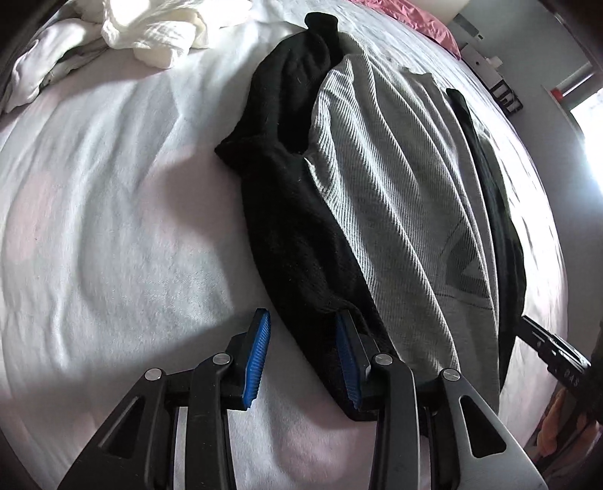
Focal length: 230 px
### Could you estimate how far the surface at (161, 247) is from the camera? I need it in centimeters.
~10.5 cm.

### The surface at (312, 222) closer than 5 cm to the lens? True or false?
False.

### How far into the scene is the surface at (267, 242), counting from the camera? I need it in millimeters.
~117 mm.

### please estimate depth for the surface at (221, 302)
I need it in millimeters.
~110 mm.

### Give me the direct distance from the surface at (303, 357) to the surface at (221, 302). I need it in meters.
~0.052 m.

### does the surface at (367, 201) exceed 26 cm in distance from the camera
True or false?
False.

